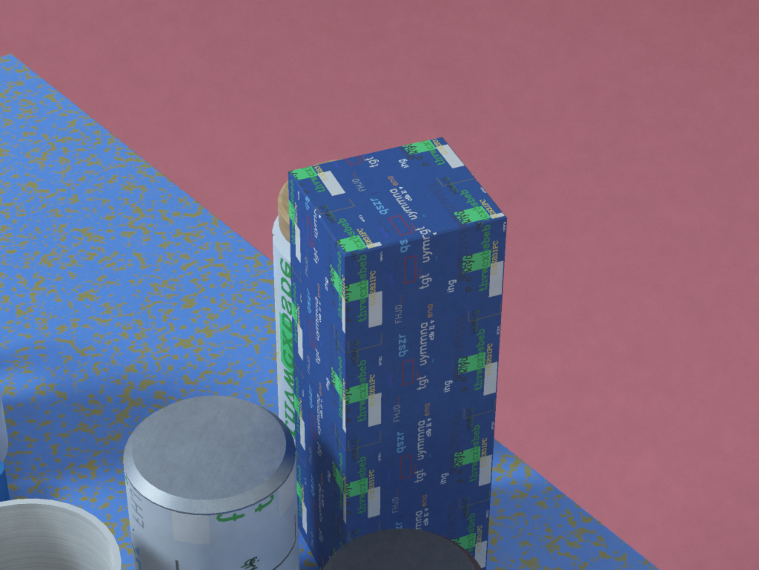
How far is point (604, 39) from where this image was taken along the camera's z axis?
3011mm

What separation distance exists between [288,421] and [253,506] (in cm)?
17.0

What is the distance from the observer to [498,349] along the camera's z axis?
80.6cm

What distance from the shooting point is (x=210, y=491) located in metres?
0.780

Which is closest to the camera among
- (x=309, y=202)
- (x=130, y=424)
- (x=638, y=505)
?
(x=309, y=202)

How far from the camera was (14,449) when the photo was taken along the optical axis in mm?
962

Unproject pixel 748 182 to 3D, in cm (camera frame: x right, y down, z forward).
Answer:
(53.2, -14.7, 269.1)

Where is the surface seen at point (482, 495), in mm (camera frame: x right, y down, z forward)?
(47, 96, 857)

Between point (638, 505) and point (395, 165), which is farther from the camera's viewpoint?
point (638, 505)

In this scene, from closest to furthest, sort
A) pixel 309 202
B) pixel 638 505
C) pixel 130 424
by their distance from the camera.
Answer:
pixel 309 202 < pixel 130 424 < pixel 638 505

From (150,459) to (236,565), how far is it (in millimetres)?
58

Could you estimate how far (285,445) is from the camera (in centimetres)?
80.3

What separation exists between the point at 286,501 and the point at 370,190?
0.454ft

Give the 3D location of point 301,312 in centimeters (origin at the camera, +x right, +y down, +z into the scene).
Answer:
(-3.4, 1.2, 82.1)

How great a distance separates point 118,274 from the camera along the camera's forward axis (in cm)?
107.9

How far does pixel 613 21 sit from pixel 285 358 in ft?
7.295

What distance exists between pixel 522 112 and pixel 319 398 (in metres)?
2.048

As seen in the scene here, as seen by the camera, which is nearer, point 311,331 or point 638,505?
point 311,331

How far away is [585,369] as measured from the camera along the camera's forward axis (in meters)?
2.358

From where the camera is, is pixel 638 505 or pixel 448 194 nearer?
pixel 448 194

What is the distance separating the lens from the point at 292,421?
0.946 metres

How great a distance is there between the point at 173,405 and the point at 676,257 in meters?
1.797

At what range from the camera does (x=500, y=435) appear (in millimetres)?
2260
